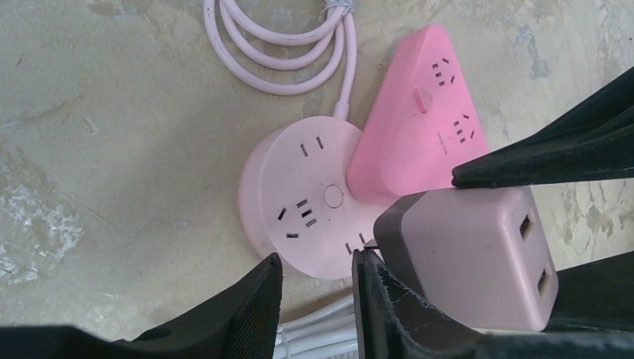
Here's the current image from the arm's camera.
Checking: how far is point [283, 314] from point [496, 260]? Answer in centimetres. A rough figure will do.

About 19 cm apart.

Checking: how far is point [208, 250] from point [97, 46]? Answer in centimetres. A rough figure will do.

About 13 cm apart.

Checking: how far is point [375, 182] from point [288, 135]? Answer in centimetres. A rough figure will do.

About 6 cm apart.

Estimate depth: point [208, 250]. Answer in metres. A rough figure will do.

Looks like 0.24 m.

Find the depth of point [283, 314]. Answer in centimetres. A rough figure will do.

About 26 cm from the camera.

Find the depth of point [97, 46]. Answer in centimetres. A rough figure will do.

It's about 23 cm away.

